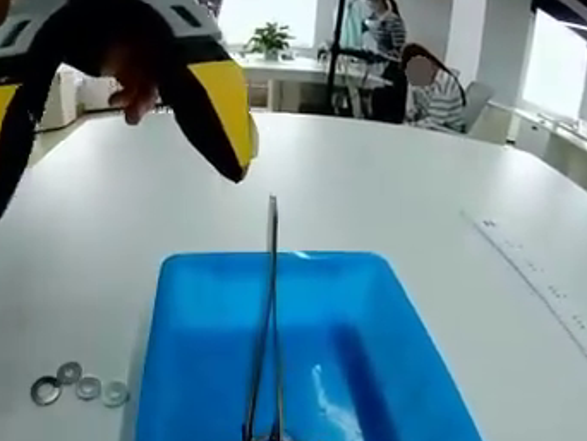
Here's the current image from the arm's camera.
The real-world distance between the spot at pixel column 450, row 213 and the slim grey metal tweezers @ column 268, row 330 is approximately 30 cm.
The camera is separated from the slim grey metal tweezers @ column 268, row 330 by 20 cm.
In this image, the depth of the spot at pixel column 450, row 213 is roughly 41 cm.
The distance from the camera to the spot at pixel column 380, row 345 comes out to 18 cm.
